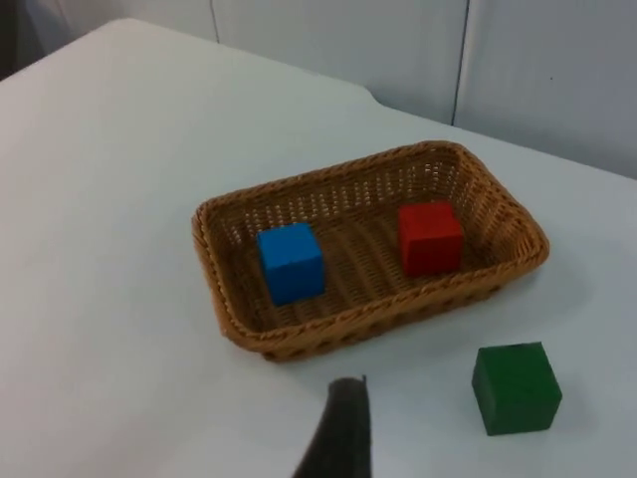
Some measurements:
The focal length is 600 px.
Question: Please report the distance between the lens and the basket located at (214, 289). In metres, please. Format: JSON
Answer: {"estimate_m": 0.503}

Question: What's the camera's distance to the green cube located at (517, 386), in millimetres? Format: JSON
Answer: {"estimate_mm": 443}

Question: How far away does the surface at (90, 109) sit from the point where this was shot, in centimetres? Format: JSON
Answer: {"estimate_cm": 83.1}

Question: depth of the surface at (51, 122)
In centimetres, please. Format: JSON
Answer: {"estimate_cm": 81.3}

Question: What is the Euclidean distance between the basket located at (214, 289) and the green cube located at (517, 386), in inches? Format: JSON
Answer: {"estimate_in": 9.7}

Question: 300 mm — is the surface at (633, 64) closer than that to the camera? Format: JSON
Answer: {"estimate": false}

